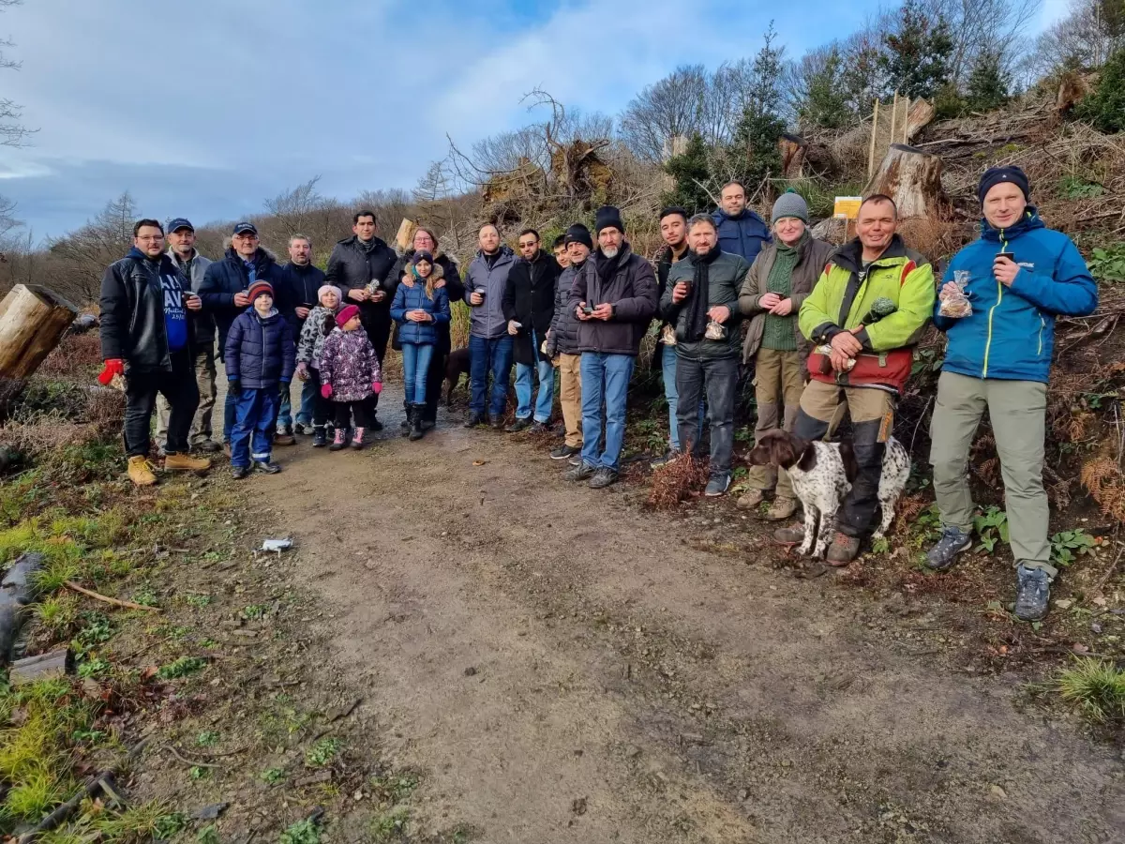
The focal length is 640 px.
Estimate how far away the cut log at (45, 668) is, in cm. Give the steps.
Endpoints: (9, 674), (72, 660)
Actual size ≈ 35.2 cm
Size in the image = √((72 - 9)² + (674 - 660)²) = 65 px
Distance = focal length × actual size / size in the image = 640 × 35.2 / 65 = 346.6 cm
